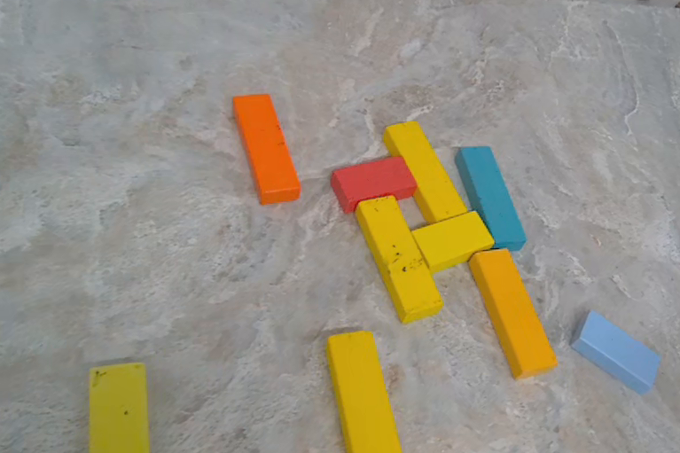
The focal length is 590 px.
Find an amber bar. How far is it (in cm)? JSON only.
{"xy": [511, 309], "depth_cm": 41.7}
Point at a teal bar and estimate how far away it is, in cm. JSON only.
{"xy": [489, 194], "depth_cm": 46.6}
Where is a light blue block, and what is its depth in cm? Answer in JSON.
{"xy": [613, 349], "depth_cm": 42.5}
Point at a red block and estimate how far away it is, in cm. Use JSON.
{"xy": [370, 181], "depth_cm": 43.9}
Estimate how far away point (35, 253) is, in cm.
35.7
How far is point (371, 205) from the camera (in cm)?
42.8
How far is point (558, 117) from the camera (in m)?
0.556
